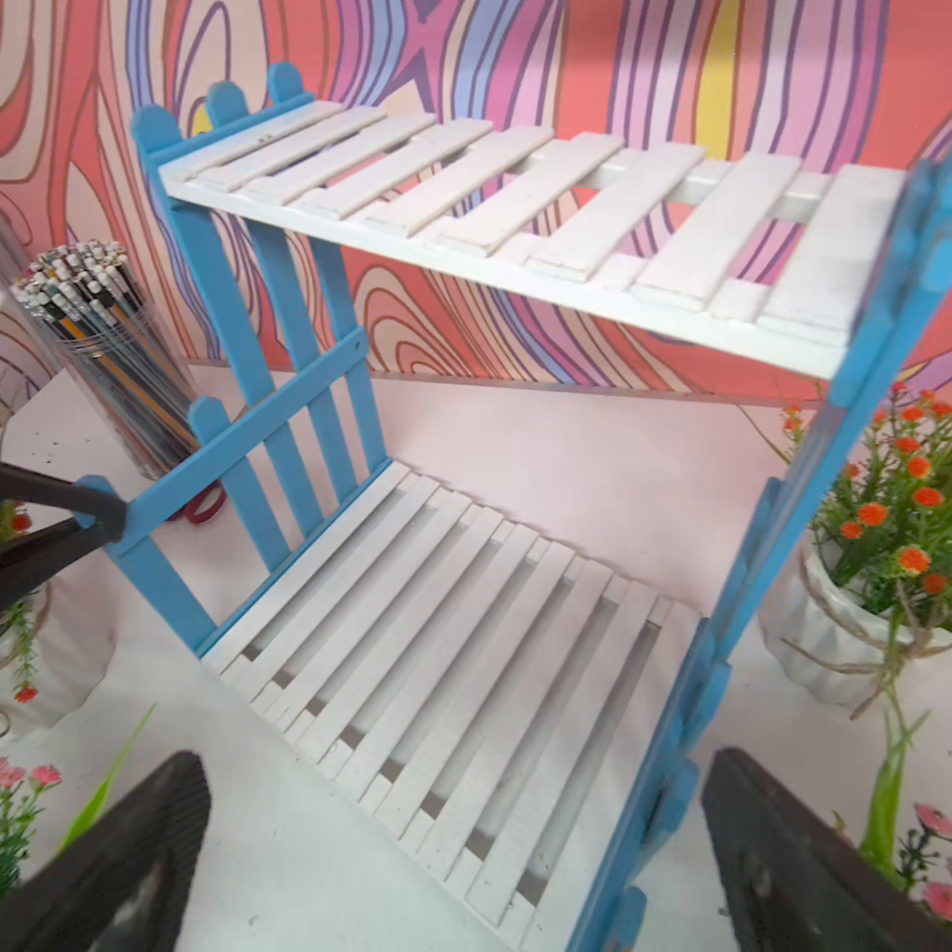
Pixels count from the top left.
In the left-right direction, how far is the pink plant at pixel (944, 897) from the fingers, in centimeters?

14.4 cm right

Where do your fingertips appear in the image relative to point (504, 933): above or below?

Above

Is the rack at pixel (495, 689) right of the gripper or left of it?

Right

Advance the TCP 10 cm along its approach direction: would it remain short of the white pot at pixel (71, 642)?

Yes

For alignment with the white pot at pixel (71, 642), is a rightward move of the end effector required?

No

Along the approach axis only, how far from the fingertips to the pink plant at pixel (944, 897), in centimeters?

2.9 cm

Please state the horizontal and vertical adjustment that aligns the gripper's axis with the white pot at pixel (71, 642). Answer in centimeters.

27.0 cm left; 17.1 cm down

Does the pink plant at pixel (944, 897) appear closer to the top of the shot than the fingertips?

No

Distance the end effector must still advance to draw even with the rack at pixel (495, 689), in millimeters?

192 mm

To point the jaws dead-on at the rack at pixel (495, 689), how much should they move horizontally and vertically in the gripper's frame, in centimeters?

2.0 cm right; 18.5 cm down

